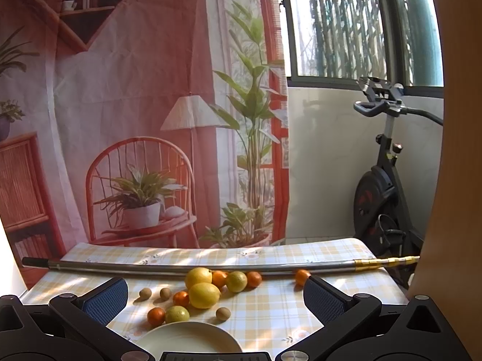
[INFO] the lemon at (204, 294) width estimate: 0.062 m
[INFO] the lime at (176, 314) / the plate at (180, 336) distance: 0.045 m
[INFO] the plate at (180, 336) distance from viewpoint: 0.458 m
